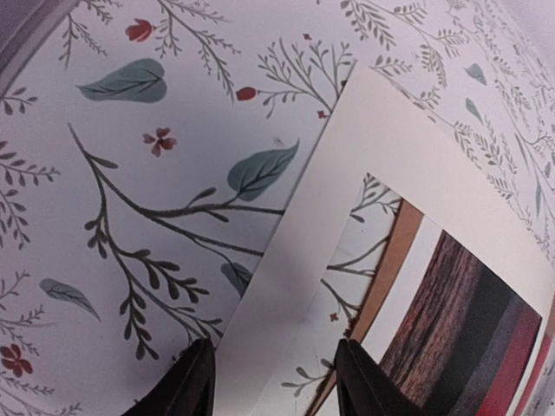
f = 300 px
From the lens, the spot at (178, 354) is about 9.3 centimeters away.
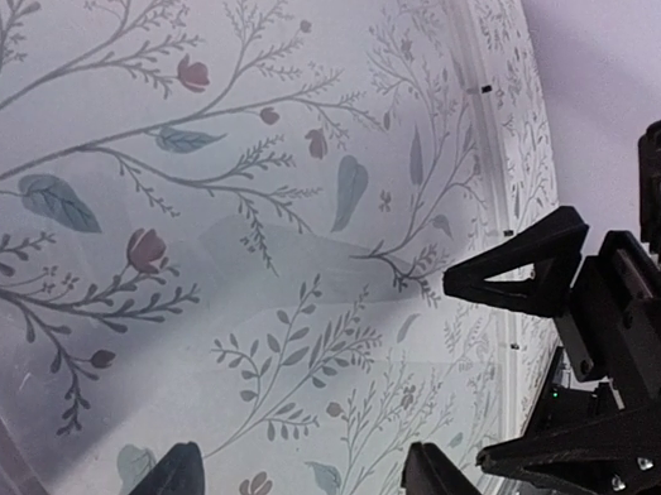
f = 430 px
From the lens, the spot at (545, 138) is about 48.2 centimeters away.
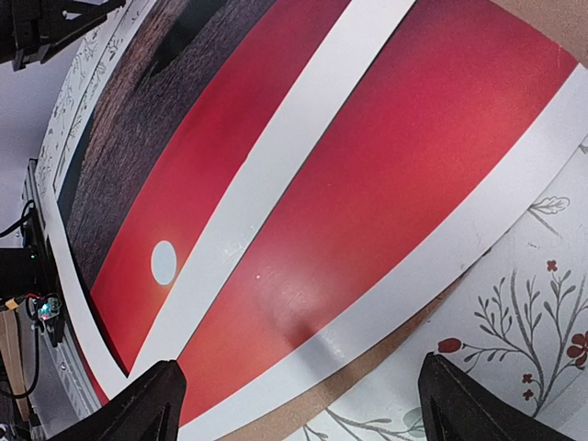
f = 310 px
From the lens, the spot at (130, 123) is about 19.5 centimeters away.
